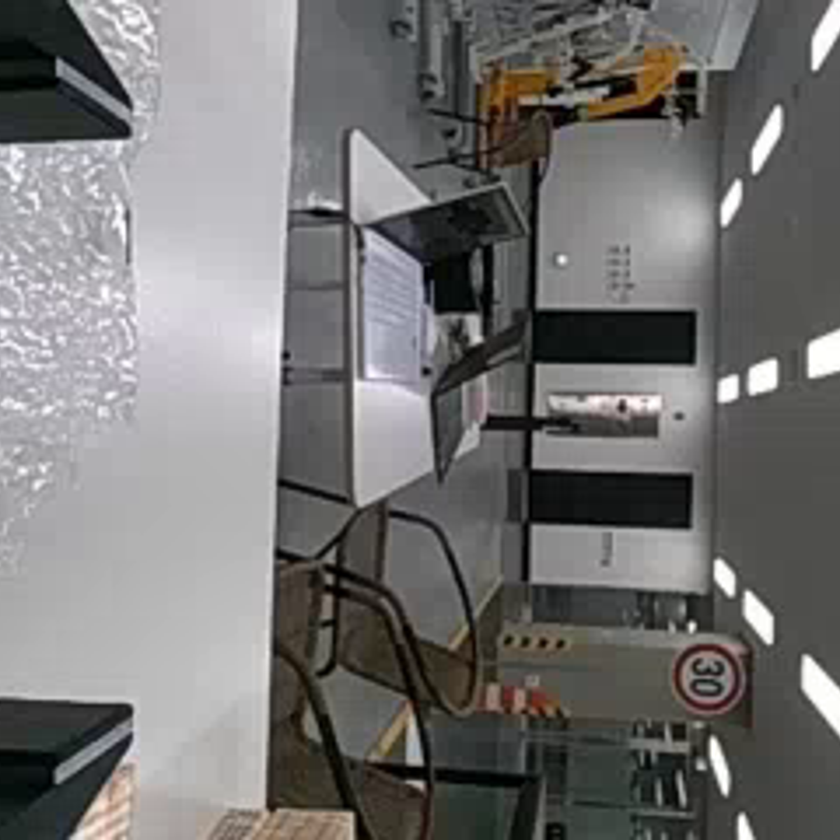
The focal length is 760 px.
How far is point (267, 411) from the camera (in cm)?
62.5
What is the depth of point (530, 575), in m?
7.863
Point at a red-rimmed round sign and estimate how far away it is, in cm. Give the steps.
Location: (708, 673)
Edges: (673, 680), (747, 680)
Size in the image = 747 - 673 = 74 px
Physical size ≈ 44.9 cm
Depth = focal length × physical size / size in the image = 760 × 44.9 / 74 = 461.1 cm
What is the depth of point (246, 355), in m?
0.586
